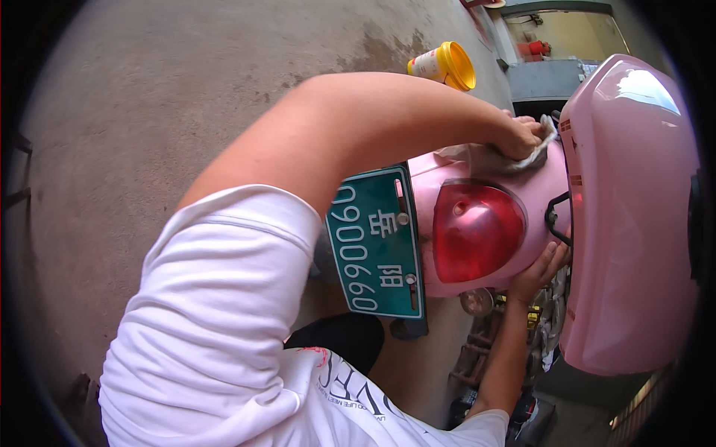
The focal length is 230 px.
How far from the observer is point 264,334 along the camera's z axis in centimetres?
8.1

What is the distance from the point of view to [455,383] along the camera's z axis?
1.903 meters

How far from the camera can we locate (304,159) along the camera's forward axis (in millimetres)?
100

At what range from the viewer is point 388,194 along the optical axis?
0.264 metres

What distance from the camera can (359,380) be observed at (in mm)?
248

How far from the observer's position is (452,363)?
1.678 metres
